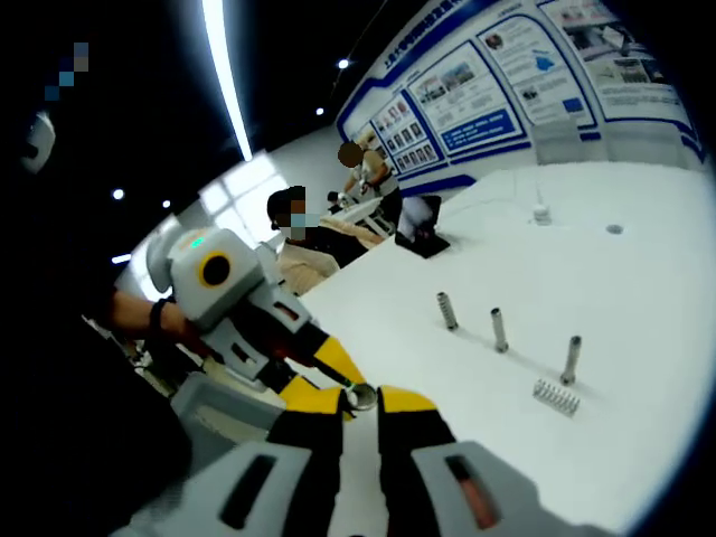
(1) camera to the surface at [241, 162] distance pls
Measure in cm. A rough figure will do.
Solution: ~367 cm
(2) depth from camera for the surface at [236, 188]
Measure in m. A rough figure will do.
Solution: ~3.74 m
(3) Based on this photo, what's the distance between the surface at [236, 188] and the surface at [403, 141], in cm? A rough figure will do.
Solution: ~306 cm
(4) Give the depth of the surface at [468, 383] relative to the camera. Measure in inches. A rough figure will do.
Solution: ~8 in
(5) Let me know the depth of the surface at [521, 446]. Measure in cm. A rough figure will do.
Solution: ~12 cm
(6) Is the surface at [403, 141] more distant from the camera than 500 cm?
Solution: no
